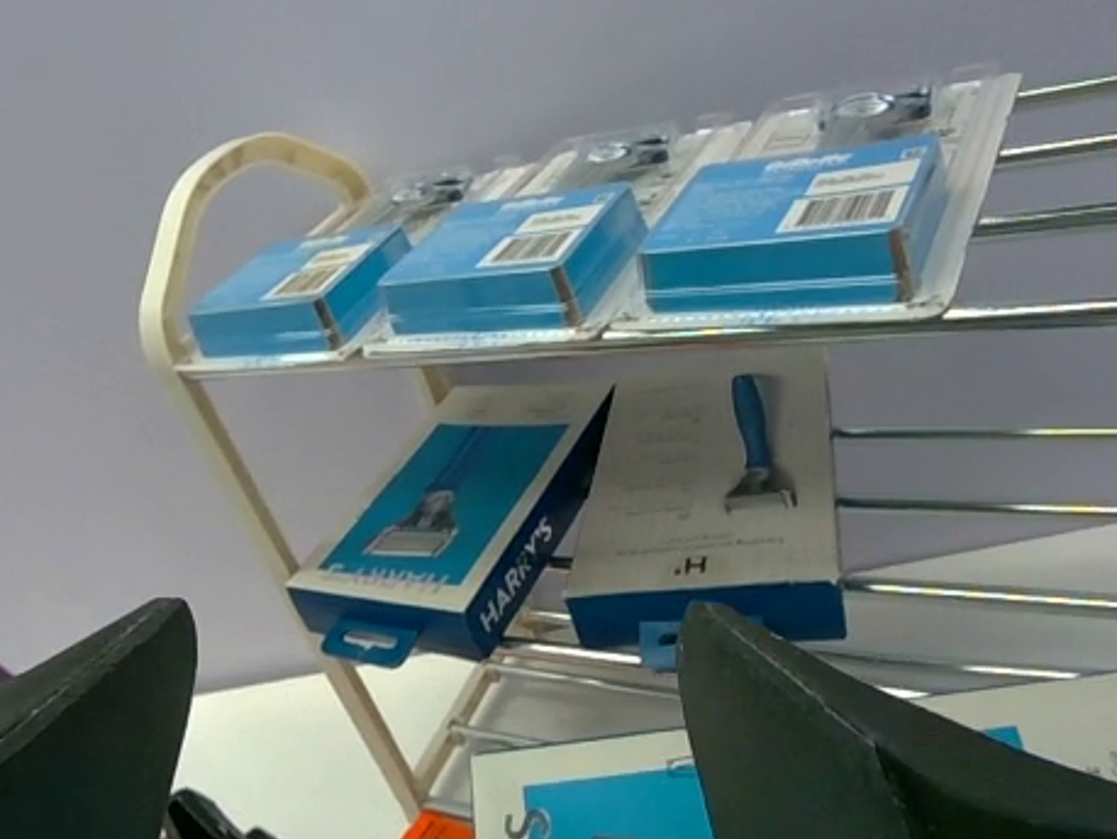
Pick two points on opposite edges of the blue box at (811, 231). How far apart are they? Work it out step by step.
Actual size: about 8.8 cm
Endpoints: (643, 256), (942, 213)
Size in pixels = sqrt((942 - 643)^2 + (256 - 213)^2) = 302 px
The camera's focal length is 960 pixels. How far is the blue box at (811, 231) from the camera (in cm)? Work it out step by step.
Distance = focal length * actual size / size in pixels = 960 * 8.8 / 302 = 28.0 cm
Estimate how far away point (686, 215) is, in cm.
31.9
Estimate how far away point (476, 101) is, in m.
0.528
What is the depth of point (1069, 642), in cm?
57.7
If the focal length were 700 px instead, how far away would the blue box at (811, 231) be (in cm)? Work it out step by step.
Distance = focal length * actual size / size in pixels = 700 * 8.8 / 302 = 20.4 cm
